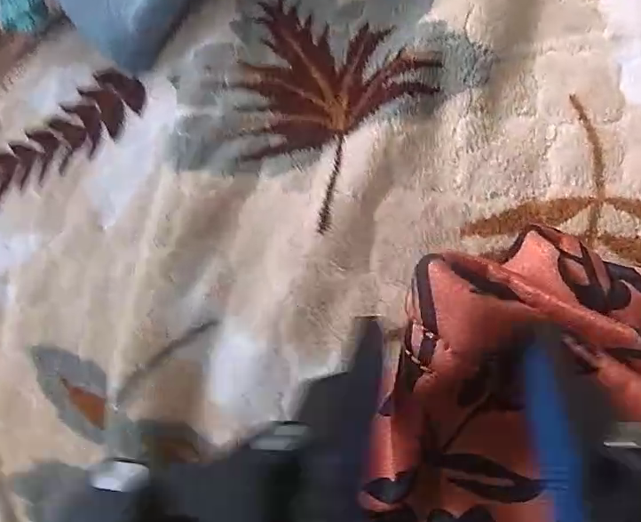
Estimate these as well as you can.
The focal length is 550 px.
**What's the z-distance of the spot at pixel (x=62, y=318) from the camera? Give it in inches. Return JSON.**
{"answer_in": 8.8}

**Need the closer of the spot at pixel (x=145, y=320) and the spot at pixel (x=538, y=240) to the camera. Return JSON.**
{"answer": "spot at pixel (x=538, y=240)"}

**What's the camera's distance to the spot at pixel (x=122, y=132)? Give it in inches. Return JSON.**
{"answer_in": 9.8}

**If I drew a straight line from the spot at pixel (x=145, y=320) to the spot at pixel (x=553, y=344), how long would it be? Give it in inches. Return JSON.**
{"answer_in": 6.1}

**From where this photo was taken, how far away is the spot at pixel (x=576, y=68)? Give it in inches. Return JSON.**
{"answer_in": 6.9}

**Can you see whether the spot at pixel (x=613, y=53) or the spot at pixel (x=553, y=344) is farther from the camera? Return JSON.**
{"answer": "spot at pixel (x=613, y=53)"}

